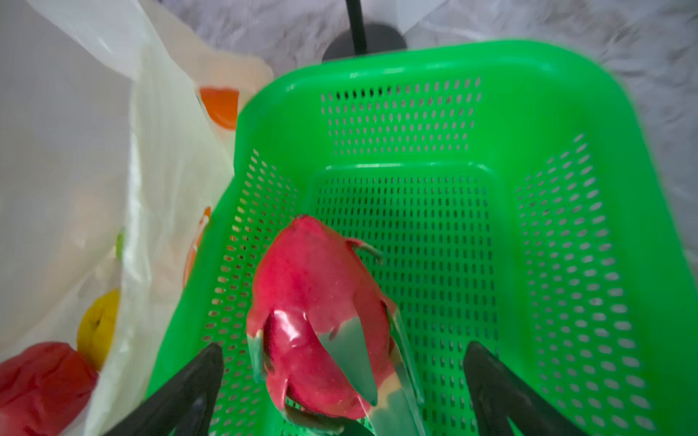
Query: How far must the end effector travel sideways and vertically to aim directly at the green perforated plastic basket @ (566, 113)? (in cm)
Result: Correction is 15.1 cm to the right and 7.1 cm up.
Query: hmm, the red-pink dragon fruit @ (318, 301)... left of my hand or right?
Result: From what I can see, left.
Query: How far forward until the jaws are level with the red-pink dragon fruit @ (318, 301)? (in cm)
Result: 4.1 cm in the pointing direction.
